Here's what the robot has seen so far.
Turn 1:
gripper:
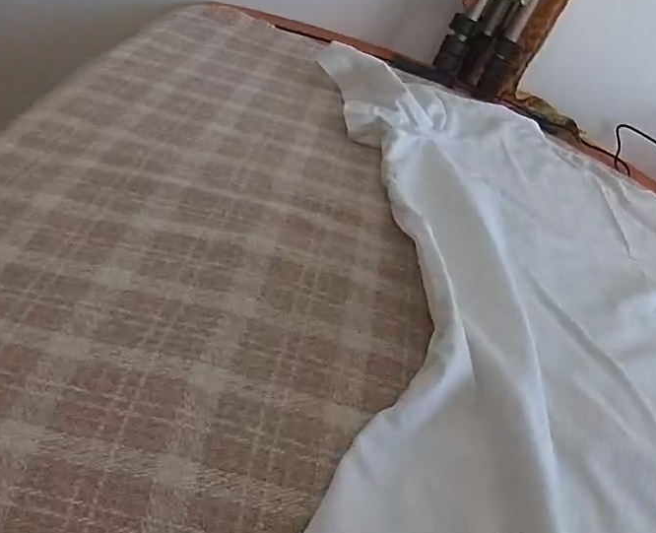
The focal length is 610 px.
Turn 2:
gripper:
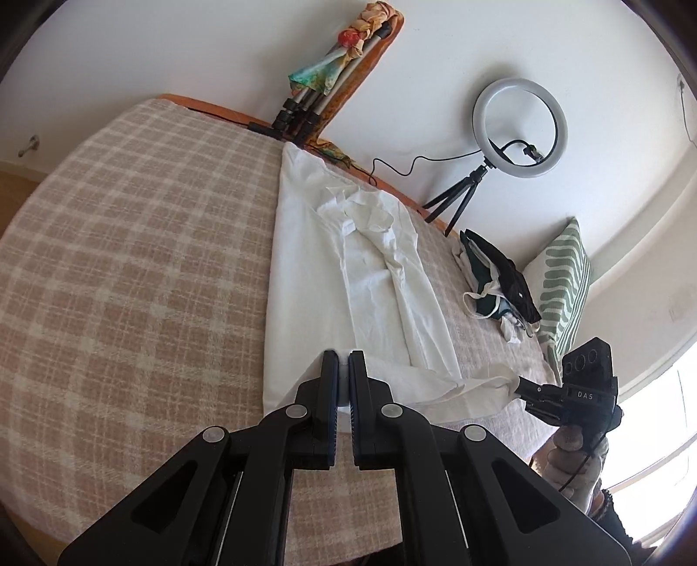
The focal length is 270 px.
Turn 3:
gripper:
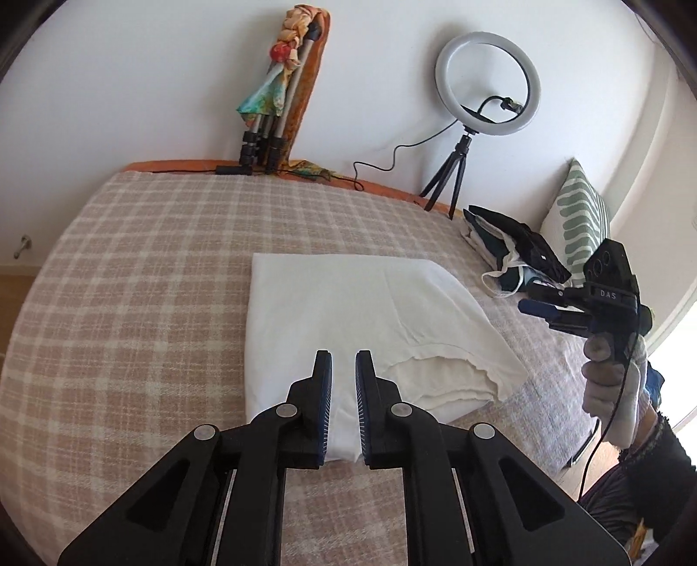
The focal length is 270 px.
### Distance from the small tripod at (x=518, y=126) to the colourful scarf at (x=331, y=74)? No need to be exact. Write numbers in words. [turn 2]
forty-nine centimetres

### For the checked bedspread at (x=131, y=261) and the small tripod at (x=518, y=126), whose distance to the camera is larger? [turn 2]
the small tripod

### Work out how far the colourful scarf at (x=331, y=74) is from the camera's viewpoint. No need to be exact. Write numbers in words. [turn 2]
thirty-four centimetres

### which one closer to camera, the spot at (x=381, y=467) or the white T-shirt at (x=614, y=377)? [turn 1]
the spot at (x=381, y=467)

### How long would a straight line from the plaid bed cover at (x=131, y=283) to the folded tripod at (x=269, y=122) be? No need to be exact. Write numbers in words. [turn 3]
thirty-five centimetres

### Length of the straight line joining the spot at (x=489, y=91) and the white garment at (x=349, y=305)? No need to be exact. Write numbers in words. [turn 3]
sixty-three centimetres

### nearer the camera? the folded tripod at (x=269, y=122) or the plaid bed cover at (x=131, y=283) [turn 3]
the plaid bed cover

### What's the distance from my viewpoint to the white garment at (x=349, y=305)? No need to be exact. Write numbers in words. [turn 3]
twenty-four centimetres

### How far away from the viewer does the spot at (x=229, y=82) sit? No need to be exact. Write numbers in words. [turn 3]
thirty-four centimetres

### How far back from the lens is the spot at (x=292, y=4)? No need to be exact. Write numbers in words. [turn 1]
sixty-four centimetres

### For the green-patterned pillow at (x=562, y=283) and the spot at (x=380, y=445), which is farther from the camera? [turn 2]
the green-patterned pillow at (x=562, y=283)

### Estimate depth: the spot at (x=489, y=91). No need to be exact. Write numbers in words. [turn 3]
forty-four centimetres

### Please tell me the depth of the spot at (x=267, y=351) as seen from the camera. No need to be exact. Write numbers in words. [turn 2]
nineteen centimetres

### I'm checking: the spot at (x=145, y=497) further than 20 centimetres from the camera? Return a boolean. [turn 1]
false

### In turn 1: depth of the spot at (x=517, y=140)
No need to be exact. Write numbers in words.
fifty-one centimetres

